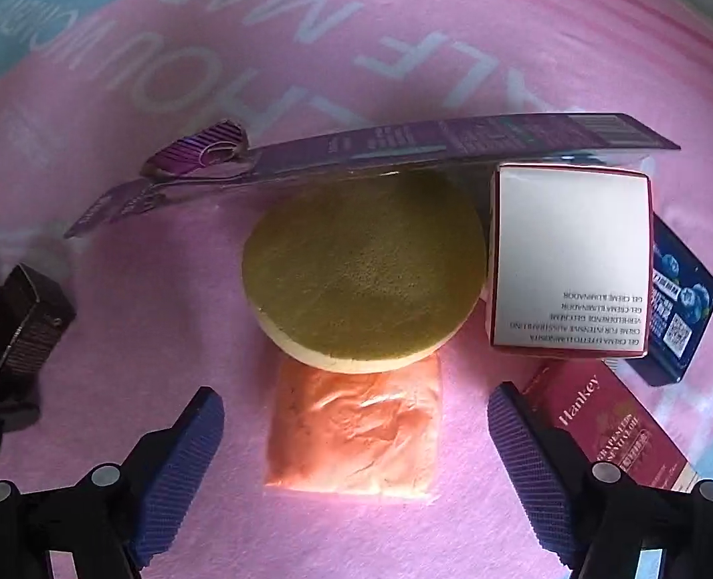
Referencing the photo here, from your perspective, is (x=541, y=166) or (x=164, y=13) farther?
(x=164, y=13)

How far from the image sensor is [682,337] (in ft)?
0.347

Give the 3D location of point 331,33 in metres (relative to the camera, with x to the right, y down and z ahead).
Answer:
(-0.012, -0.125, 0.172)

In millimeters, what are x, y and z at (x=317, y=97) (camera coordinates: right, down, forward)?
(-16, -81, 159)

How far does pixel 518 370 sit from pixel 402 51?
147 millimetres

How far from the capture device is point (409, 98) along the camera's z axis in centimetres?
15.8

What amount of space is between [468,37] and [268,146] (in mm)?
118

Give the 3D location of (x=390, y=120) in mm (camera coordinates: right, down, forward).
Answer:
(14, -68, 154)

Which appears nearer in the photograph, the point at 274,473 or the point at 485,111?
the point at 274,473

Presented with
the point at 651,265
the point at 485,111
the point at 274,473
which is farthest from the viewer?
the point at 485,111

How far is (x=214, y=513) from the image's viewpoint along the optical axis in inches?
4.46

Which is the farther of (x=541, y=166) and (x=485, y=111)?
(x=485, y=111)

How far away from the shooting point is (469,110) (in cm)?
15.6

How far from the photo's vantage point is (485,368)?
0.412ft

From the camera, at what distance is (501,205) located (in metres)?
0.085

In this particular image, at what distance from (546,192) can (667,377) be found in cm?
8.4

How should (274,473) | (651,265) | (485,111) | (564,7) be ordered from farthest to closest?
(564,7), (485,111), (274,473), (651,265)

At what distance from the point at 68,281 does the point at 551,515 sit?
179 millimetres

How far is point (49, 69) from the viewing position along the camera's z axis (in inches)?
7.11

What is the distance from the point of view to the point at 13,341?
0.344 feet

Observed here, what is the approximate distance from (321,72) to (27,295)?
0.151m

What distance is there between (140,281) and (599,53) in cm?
25.3

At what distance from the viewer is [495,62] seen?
165mm
